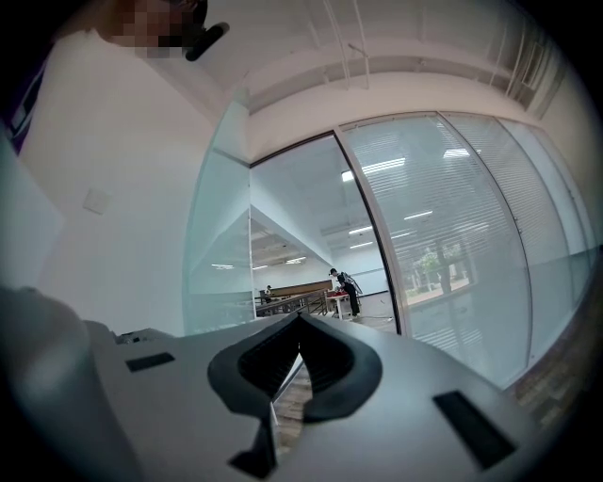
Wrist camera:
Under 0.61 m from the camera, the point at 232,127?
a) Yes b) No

b

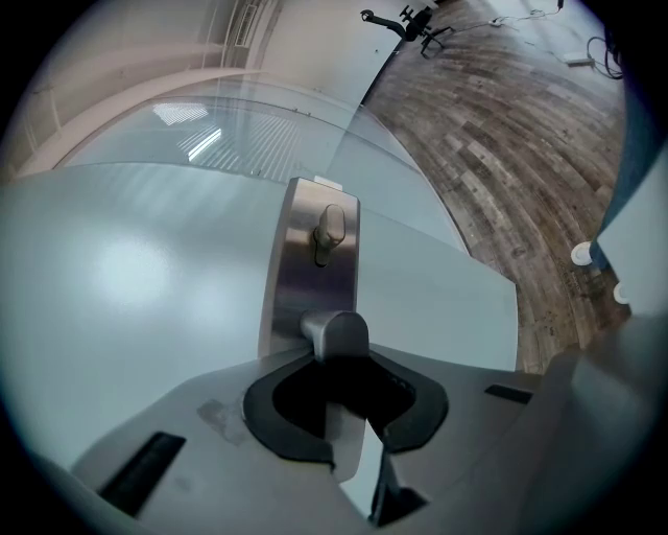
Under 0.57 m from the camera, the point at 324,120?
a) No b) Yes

a

